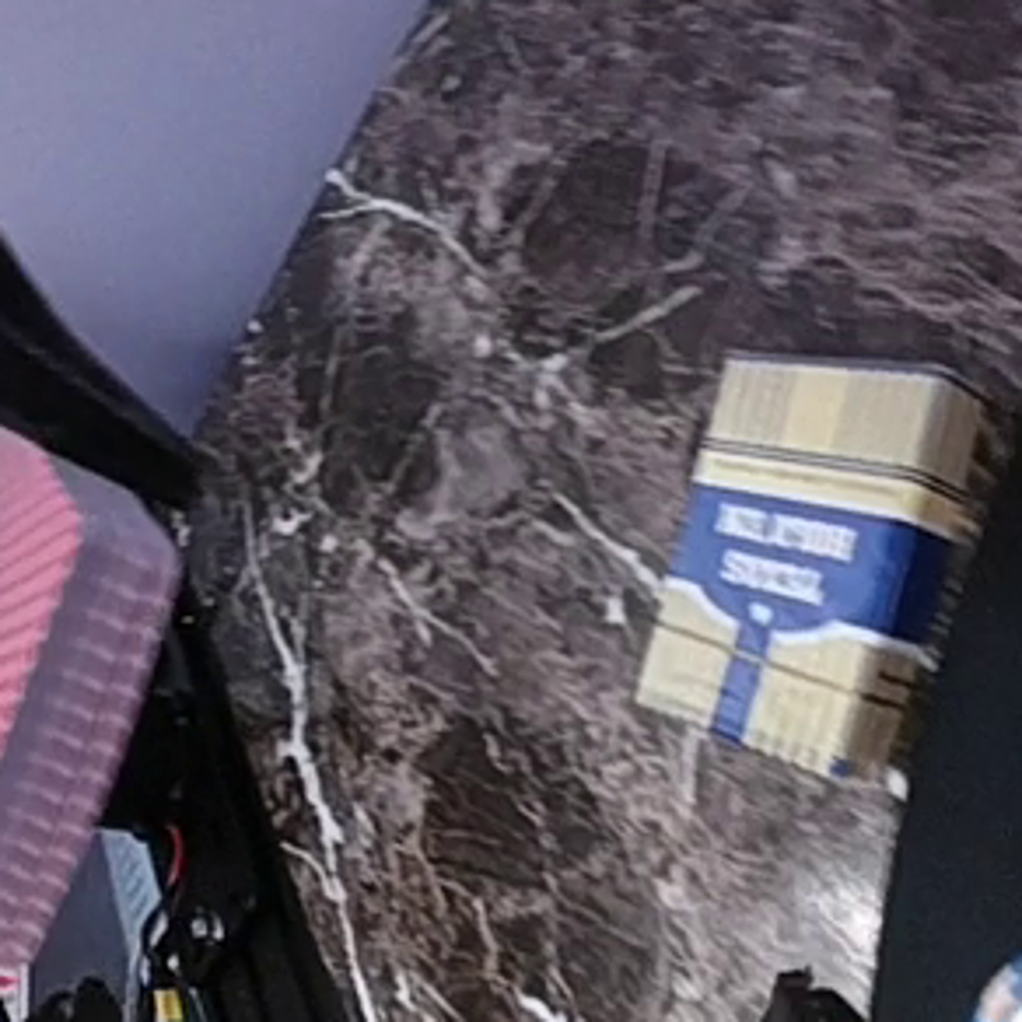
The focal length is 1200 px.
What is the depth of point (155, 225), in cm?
59.8
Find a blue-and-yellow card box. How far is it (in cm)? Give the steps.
Location: (838, 470)
Edge pixels: (757, 748), (876, 364)
Apparent span = √((876 - 757)² + (748 - 364)²) = 402 px
True span ≈ 8.9 cm
Depth = focal length × true span / apparent span = 1200 × 8.9 / 402 = 26.6 cm
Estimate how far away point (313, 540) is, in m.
0.479
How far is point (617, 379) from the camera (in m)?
0.356
